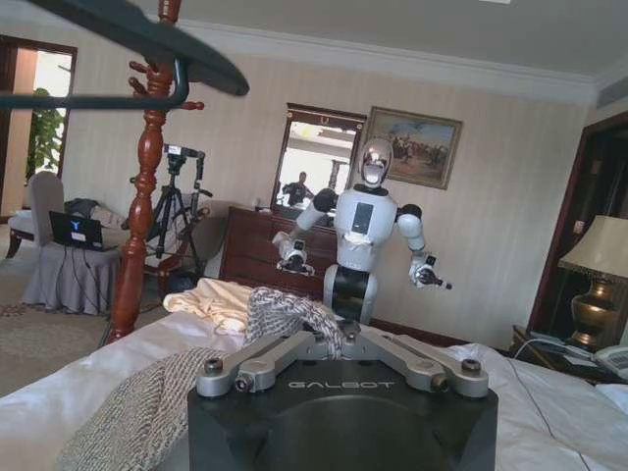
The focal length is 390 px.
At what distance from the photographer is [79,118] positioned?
406.0cm

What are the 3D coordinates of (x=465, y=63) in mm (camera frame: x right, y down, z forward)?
(1352, -1524, 3311)

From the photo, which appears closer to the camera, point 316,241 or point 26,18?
point 316,241

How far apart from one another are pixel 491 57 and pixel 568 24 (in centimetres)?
72.4

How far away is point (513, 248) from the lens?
3.37 metres

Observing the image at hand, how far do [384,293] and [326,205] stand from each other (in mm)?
1964

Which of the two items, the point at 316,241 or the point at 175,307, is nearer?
the point at 175,307

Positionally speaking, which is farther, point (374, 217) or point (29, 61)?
point (29, 61)

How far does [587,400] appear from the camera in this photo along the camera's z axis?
1.25 metres

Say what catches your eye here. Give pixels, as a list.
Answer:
- tweed [289, 314]

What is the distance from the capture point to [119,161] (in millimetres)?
4004

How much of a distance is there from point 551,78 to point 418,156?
1253mm

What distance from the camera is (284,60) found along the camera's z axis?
3.61m

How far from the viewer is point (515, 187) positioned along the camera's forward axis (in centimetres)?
333.0

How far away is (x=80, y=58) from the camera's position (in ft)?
13.14

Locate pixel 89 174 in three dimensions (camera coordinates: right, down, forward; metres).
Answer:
(-2.351, -0.689, 4.077)

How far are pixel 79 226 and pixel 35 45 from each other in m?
2.78

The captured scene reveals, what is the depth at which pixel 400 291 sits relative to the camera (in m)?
3.58
